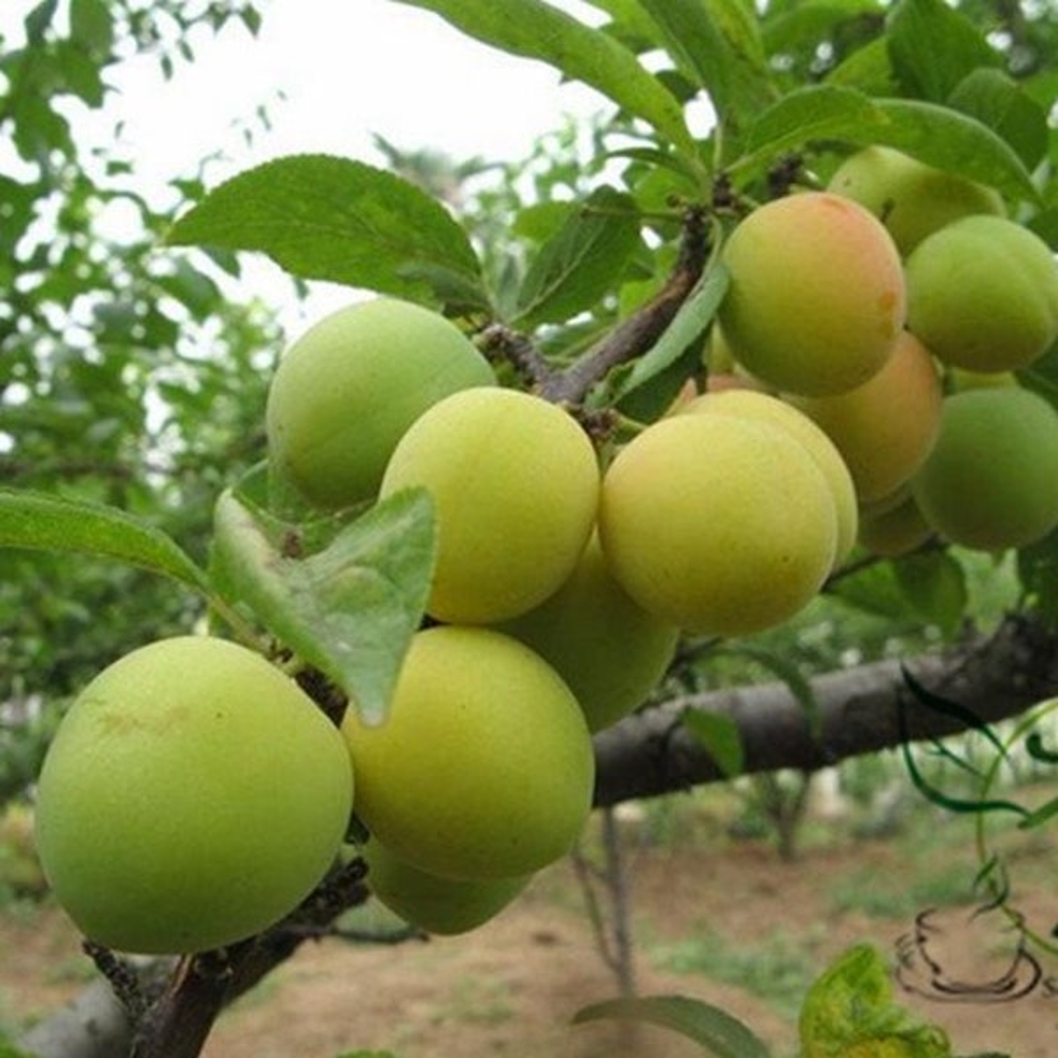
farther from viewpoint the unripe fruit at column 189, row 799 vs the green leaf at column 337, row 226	The green leaf.
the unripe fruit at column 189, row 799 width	43 mm.
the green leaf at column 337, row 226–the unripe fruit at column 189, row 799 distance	131 mm.
